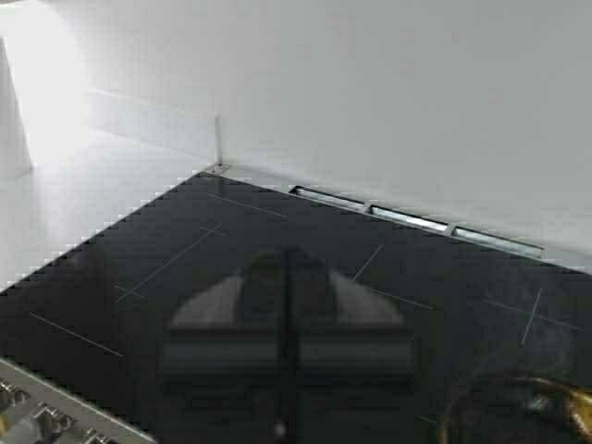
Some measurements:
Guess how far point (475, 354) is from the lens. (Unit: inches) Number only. 27.9
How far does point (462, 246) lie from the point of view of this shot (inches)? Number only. 36.1
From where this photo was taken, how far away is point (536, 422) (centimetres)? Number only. 62.5
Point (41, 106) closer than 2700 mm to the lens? Yes.
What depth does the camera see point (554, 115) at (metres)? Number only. 0.841
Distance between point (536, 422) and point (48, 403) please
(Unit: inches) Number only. 20.2
